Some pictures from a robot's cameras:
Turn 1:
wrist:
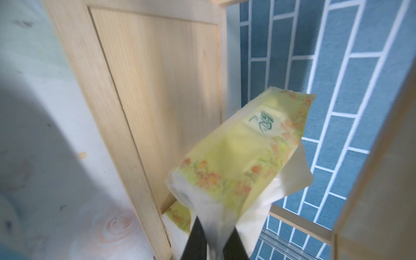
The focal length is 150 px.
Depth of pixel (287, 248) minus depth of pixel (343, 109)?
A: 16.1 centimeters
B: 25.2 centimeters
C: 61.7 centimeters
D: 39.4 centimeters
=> B
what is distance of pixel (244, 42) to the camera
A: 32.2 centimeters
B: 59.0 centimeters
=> A
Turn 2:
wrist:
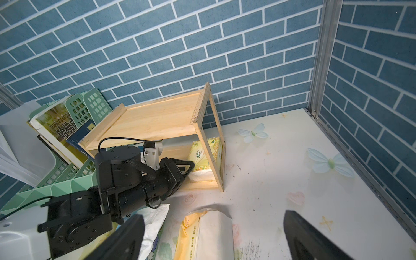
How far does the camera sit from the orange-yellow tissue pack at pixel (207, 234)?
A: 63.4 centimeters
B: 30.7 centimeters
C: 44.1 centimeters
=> B
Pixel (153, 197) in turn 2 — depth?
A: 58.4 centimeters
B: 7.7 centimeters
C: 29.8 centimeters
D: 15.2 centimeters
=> C
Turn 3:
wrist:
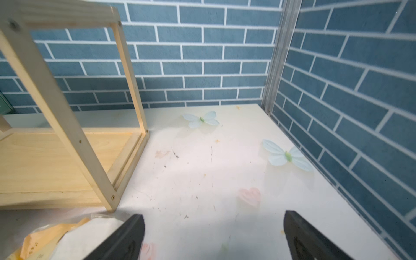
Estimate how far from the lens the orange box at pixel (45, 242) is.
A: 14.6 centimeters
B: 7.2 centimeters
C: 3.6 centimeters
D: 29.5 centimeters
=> A
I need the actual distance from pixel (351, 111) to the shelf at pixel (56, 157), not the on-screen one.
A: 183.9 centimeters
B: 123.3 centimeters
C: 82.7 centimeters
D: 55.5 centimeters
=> D
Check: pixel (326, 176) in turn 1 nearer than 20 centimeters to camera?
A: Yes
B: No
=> B
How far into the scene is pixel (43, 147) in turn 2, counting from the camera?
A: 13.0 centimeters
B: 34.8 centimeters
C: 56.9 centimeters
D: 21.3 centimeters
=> C
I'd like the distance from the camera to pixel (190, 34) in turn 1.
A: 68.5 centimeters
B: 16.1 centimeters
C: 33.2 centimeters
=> B
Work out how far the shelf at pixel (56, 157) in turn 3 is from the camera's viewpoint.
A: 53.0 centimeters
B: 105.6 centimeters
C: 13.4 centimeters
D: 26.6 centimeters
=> D
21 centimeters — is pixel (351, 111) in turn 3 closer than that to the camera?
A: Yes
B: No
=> B
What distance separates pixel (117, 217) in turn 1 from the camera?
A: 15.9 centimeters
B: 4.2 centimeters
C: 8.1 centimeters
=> A
